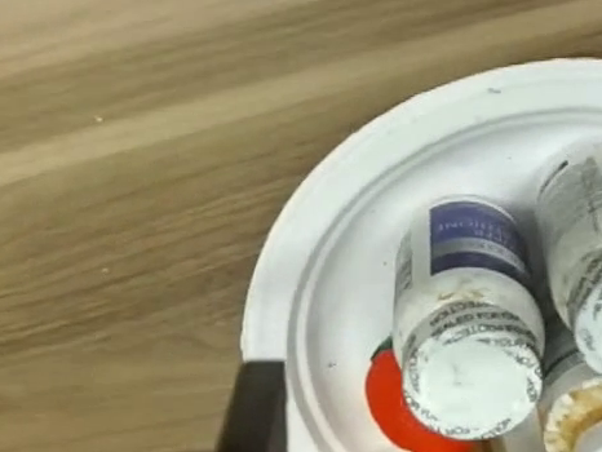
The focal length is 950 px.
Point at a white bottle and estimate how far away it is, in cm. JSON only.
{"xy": [465, 308], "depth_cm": 26.6}
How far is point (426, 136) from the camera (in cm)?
30.0
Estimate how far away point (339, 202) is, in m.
0.31
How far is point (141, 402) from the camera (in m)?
0.38
